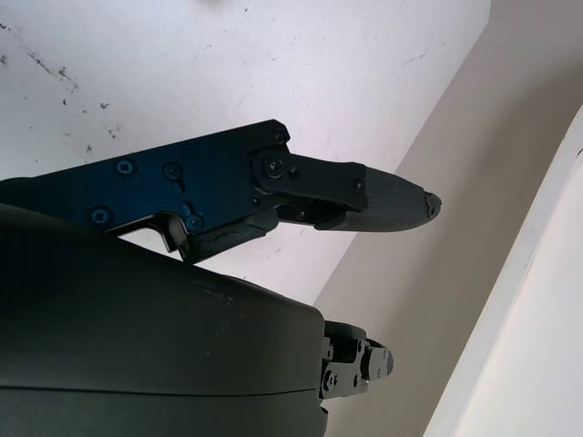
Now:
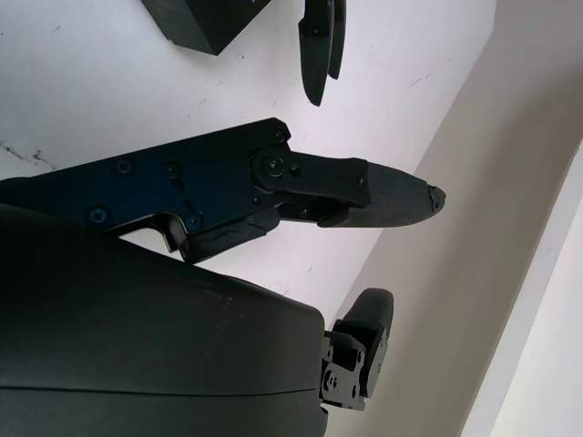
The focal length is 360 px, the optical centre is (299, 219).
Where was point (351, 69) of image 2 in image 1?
[347, 38]
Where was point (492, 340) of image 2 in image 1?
[476, 320]
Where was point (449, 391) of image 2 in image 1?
[433, 369]
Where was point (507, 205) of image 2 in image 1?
[497, 193]
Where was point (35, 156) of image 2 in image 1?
[57, 72]
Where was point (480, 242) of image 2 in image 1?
[469, 228]
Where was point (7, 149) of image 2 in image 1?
[34, 62]
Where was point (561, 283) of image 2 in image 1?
[544, 267]
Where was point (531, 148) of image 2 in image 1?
[522, 140]
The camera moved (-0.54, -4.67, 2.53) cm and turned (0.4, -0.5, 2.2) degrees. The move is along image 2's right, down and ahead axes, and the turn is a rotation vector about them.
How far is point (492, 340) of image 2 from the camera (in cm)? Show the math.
Same point in image 1: (476, 320)
Lens distortion: small
Without the rotation = (476, 320) rotated by (-0.4, 0.5, -2.2) degrees = (484, 316)
Parallax in y = 316 - 340 = -24 px
Pixels from centre = 316 - 219 = 97 px
Depth = (focal length × move down - pixels from centre × move ahead) / parallax = (360 × (-4.67) - 97 × 2.53) / (-24) = (-1681.2 - 245.41) / (-24) = -1926.61 / (-24) = 80.3 cm
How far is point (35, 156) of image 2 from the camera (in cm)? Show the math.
Same point in image 1: (57, 72)
Lens distortion: small
Without the rotation = (57, 72) rotated by (-0.4, 0.5, -2.2) degrees = (57, 85)
Parallax in y = 85 - 156 = -71 px
Pixels from centre = 85 - 219 = -134 px
Depth = (focal length × move down - pixels from centre × move ahead) / parallax = (360 × (-4.67) - (-134) × 2.53) / (-71) = (-1681.2 - (-339.02)) / (-71) = -1342.18 / (-71) = 18.9 cm
